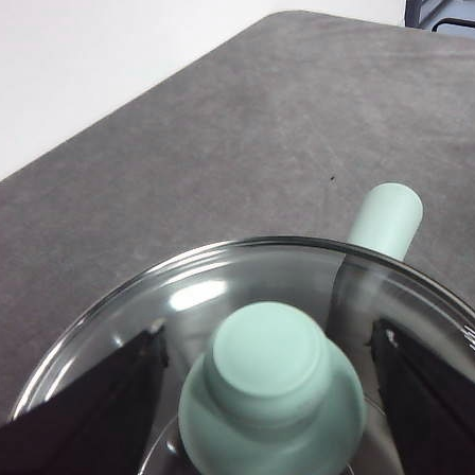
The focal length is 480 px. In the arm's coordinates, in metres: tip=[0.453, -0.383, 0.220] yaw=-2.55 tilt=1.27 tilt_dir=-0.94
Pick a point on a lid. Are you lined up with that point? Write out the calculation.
Lid: at (347, 286)
Where the gripper would land if lowered vertically: (272, 336)
Offset right in the picture ≈ 0.025 m
Offset up in the picture ≈ 0.058 m
Picture right, in the arm's axes = (cos(yaw), sin(yaw)) = (cos(-2.55), sin(-2.55)) = (-0.830, -0.558)
Picture up, in the arm's axes = (-sin(yaw), cos(yaw)) = (0.558, -0.830)
Move = offset right × picture right + offset up × picture up = 0.025 × (-0.830, -0.558) + 0.058 × (0.558, -0.830) = (0.012, -0.062) m
Goal = tip + move = (0.453, -0.383) + (0.012, -0.062) = (0.465, -0.445) m
Length of the move = √(0.012² + (-0.062)²) = 0.063 m
Lined up (within 0.02 m)? 0.063 ≥ 0.02, so no
